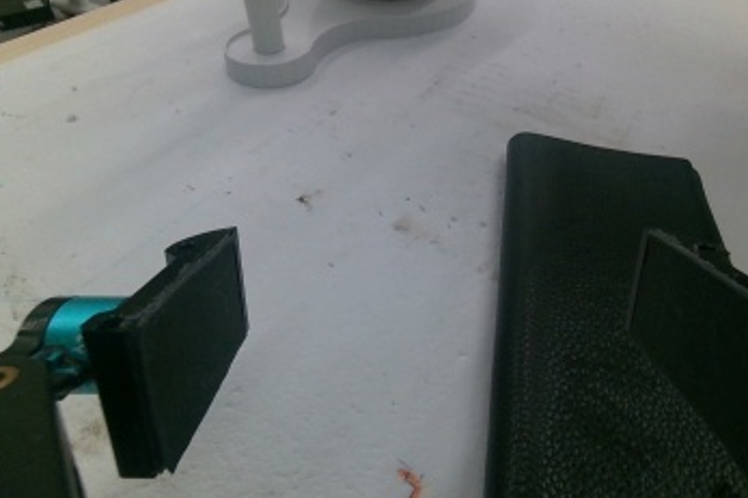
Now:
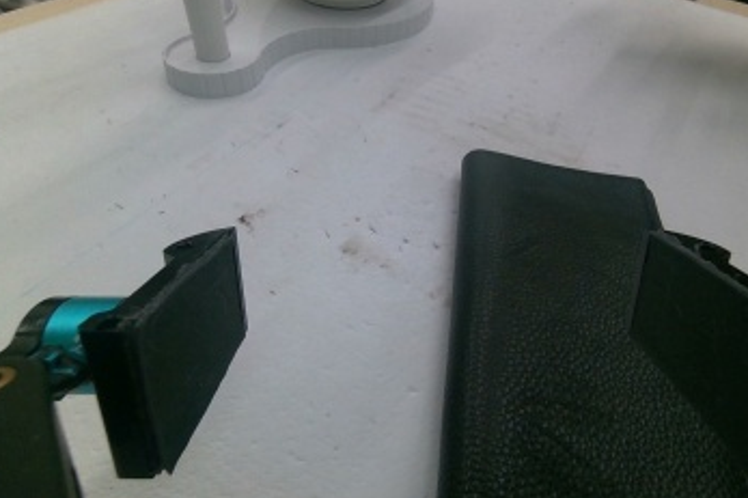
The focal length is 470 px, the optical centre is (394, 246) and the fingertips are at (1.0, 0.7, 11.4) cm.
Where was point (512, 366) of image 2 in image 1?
[557, 332]
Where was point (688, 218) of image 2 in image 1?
[737, 199]
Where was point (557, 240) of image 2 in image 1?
[601, 218]
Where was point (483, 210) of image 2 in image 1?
[528, 191]
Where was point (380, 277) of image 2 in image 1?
[430, 251]
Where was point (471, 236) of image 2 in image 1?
[515, 215]
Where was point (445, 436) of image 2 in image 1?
[494, 394]
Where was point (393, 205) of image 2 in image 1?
[441, 186]
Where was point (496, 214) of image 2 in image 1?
[540, 195]
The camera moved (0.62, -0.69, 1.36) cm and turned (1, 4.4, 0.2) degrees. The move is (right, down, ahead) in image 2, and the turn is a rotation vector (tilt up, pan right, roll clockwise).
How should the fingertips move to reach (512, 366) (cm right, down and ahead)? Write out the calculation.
In image 1: (557, 332)
Lens distortion: small
Without the rotation = (557, 332) rotated by (-1, -4.4, -0.2) degrees = (518, 338)
Parallax in y = 338 - 366 = -28 px
Pixels from centre = 338 - 246 = 92 px
Depth = (focal length * move down - pixels from centre * move ahead) / parallax = (470 * (-0.69) - 92 * 1.36) / (-28) = (-324.3 - 125.12) / (-28) = -449.42 / (-28) = 16.1 cm
Right of the camera = (x - centre x) * depth / focal length = (512 - 394) * 16.1 / 470 = 4.0 cm
Down from the camera = (y - centre y) * depth / focal length = (366 - 246) * 16.1 / 470 = 4.1 cm
From the fingertips = (right, down, depth) - fingertips = (4.0, 4.1, 16.1) - (1.0, 0.7, 11.4) = (3.0, 3.4, 4.7) cm
Would closing now pinch that exact spot? no
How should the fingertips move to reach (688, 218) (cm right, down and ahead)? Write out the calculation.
In image 1: (737, 199)
Lens distortion: small, but the point shifts too little to triangulate reliably
Depth by eye: about 24.6 cm
Right of the camera = (x - centre x) * depth / focal length = (688 - 394) * 24.6 / 470 = 15.4 cm
Down from the camera = (y - centre y) * depth / focal length = (218 - 246) * 24.6 / 470 = -1.5 cm
From the fingertips = (right, down, depth) - fingertips = (15.4, -1.5, 24.6) - (1.0, 0.7, 11.4) = (14.4, -2.2, 13.2) cm
Would closing now pinch that exact spot? no
